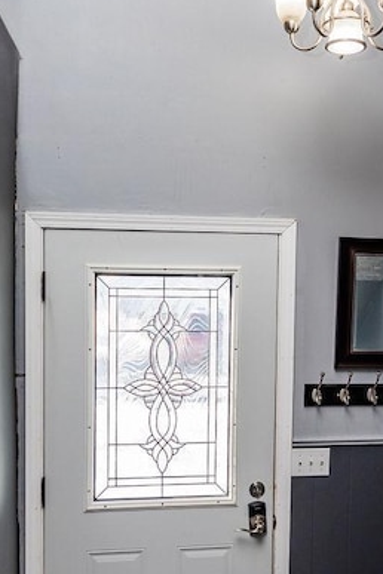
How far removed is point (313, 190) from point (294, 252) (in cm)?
27

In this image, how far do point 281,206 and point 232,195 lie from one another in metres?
0.21

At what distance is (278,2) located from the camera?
9.83 feet

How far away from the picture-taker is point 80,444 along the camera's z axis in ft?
11.1

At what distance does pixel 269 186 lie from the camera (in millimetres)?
3516

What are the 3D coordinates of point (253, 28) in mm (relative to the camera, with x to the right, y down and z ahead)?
(250, -1013, 3519)

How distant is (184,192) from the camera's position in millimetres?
3461

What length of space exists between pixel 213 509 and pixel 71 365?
823 mm

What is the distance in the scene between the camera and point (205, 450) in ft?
11.4

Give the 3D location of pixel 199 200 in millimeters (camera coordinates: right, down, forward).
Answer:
(36, -334, 3468)

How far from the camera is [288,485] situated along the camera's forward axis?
11.4 ft

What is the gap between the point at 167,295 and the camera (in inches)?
136

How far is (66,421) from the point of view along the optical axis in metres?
3.38

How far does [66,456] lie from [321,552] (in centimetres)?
114

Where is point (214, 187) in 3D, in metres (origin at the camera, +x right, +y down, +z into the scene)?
(0.10, -0.39, 3.48)

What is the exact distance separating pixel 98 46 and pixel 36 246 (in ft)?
2.65

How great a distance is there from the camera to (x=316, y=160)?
140 inches

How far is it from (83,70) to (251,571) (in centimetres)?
211
